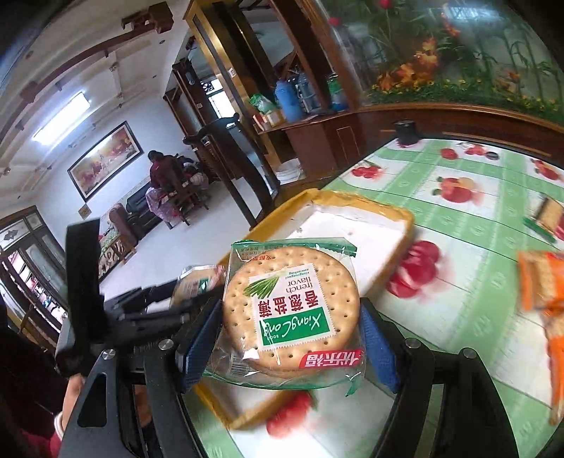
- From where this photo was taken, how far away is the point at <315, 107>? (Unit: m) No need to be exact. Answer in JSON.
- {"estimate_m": 1.38}
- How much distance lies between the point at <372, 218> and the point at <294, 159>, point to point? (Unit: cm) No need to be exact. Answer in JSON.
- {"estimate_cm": 194}
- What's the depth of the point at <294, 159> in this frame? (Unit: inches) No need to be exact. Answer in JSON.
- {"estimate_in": 80}
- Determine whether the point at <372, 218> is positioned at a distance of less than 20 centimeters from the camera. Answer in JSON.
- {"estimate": false}
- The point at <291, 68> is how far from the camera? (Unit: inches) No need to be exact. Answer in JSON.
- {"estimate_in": 56}
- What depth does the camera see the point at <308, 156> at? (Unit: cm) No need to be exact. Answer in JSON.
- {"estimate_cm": 159}
